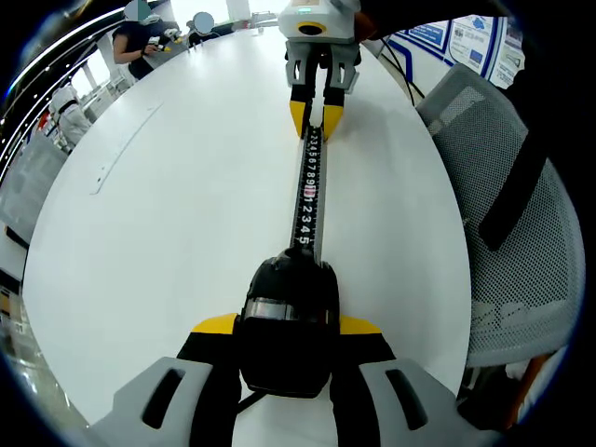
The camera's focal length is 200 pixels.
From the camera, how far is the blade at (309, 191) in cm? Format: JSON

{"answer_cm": 19.9}

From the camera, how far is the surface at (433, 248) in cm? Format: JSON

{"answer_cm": 17.9}

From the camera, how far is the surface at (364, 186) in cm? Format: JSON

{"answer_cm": 21.1}

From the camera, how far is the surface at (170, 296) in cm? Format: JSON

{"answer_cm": 16.0}

